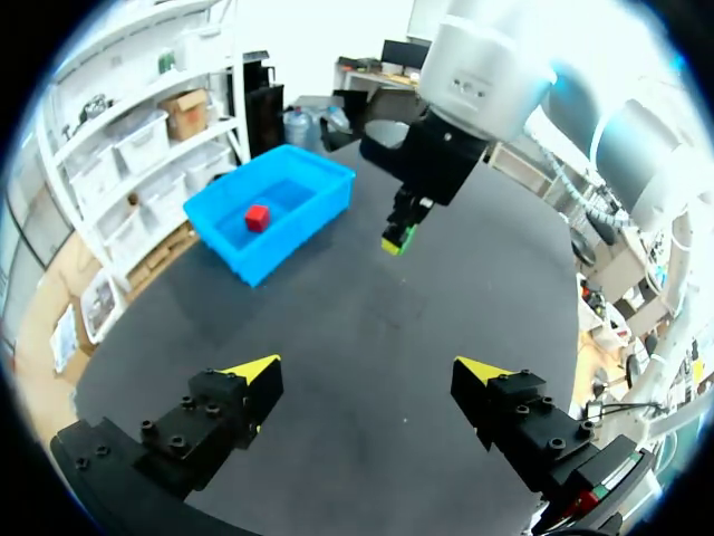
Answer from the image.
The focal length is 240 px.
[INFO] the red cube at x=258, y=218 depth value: 0.316 m
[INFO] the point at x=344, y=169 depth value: 0.349 m
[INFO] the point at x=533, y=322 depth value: 0.324 m
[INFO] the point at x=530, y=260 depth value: 0.414 m
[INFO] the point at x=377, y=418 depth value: 0.219 m
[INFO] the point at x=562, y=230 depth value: 0.535 m
